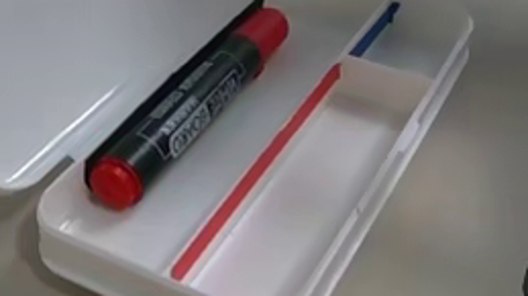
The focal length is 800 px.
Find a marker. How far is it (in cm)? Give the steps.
Pixel: (196, 101)
Endpoints: (174, 91), (209, 125)
Apparent span = √((209 - 174)² + (125 - 91)²) = 49 px
Real span ≈ 1.6 cm
Distance = focal length · real span / apparent span = 800 · 1.6 / 49 = 26.1 cm
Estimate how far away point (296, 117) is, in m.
0.277
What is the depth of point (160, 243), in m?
0.241
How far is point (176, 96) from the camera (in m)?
0.264
